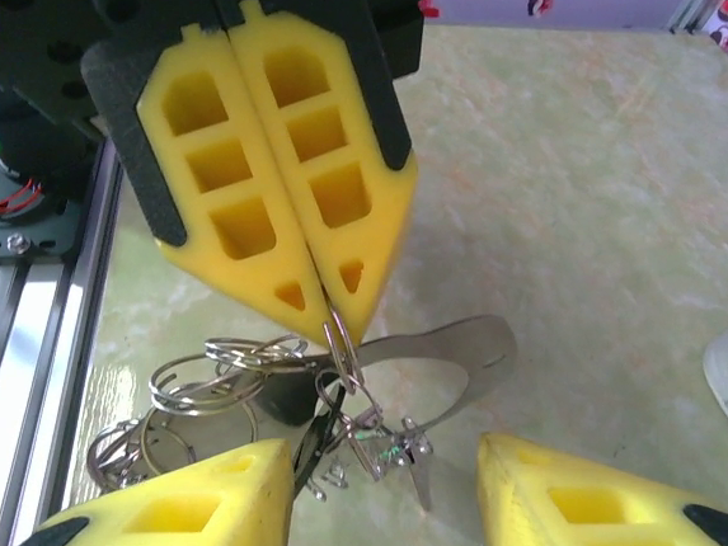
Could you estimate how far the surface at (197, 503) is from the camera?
7 cm, roughly.
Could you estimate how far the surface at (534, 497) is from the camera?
7 cm, roughly.
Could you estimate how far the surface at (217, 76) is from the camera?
9 cm, roughly.
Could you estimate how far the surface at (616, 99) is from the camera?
54 cm, roughly.
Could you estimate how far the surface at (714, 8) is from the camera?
67 cm, roughly.
